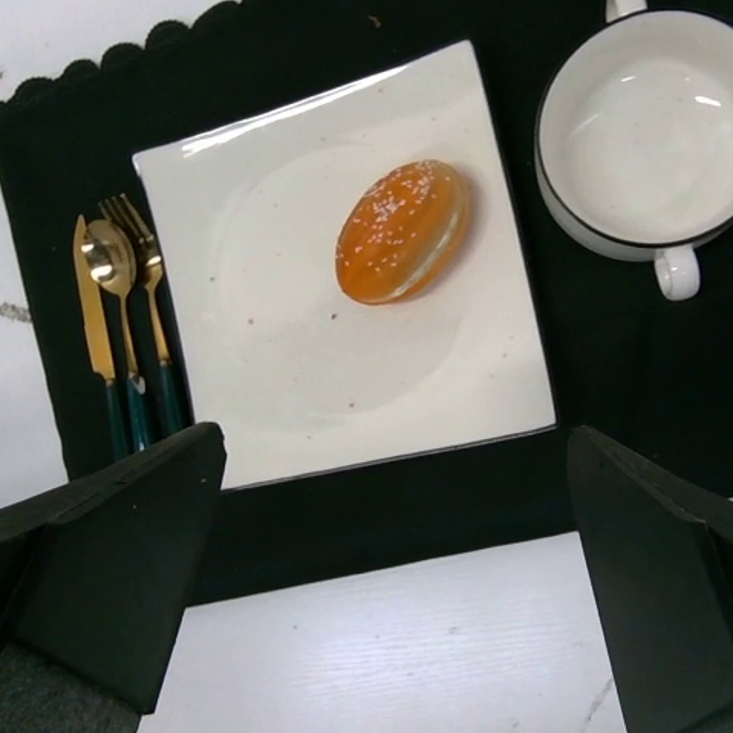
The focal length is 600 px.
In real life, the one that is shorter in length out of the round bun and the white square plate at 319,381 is the round bun.
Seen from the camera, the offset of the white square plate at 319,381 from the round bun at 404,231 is 2.0 inches left, 3.0 inches down and 2.2 inches forward.
